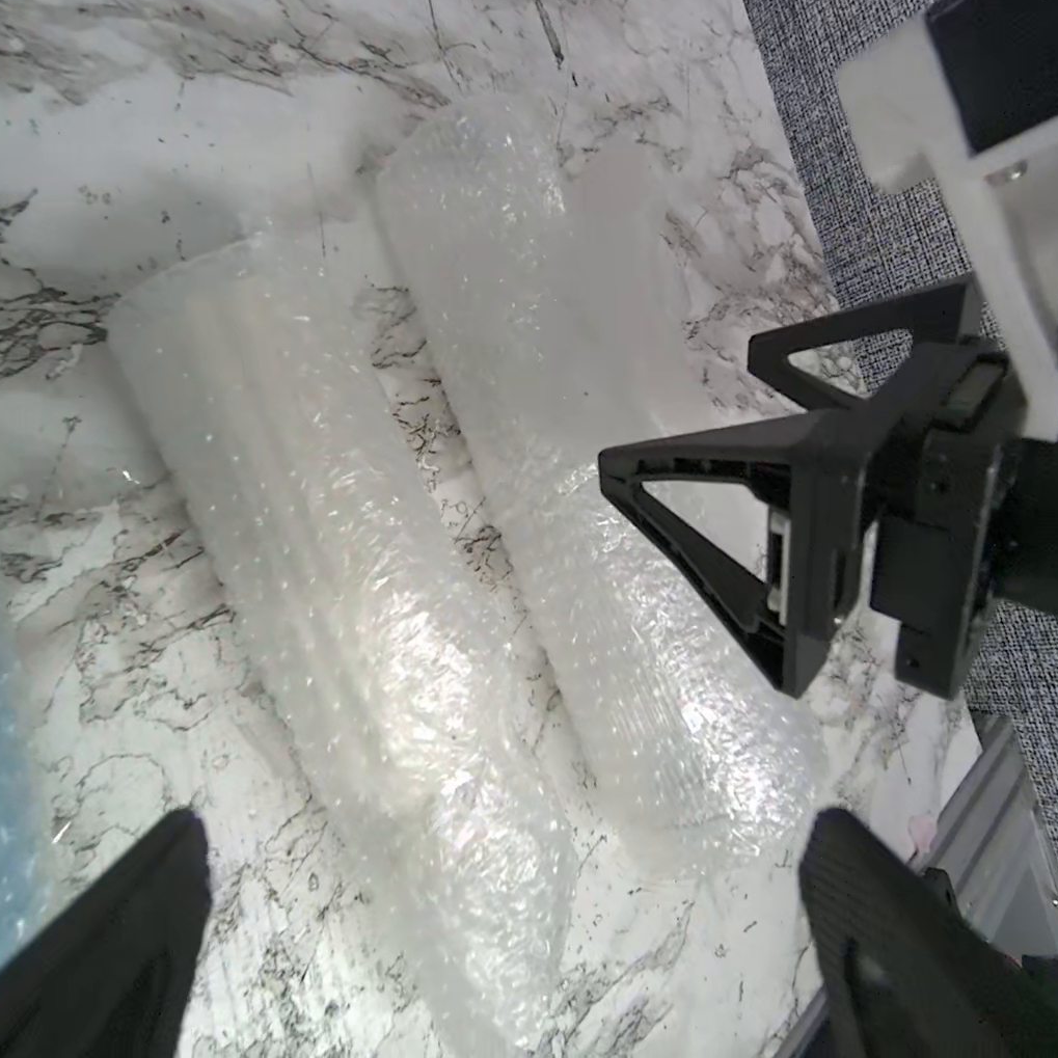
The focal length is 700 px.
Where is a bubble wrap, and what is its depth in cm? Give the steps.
Location: (365, 609)
Endpoints: (271, 694), (486, 594)
Size in pixels = √((486 - 271)² + (694 - 594)²) = 237 px
True size ≈ 7.2 cm
Depth = focal length × true size / size in pixels = 700 × 7.2 / 237 = 21.3 cm
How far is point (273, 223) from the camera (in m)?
0.287
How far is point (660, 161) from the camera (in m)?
0.478
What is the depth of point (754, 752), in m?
0.284
